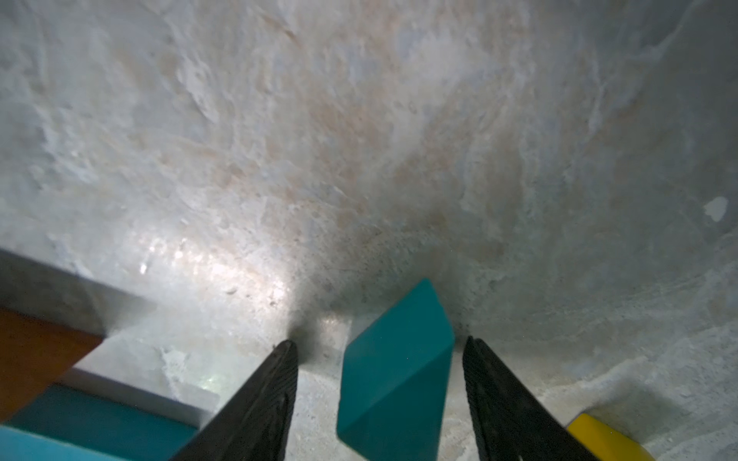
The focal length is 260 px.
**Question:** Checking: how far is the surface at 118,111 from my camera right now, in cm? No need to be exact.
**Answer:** 7

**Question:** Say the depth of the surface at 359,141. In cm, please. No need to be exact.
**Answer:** 7

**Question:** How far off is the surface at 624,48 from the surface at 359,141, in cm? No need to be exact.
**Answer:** 8

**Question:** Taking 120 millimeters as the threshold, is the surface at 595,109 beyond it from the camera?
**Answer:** No

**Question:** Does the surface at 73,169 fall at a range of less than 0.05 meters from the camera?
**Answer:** No

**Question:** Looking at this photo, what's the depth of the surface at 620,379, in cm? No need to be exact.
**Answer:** 10

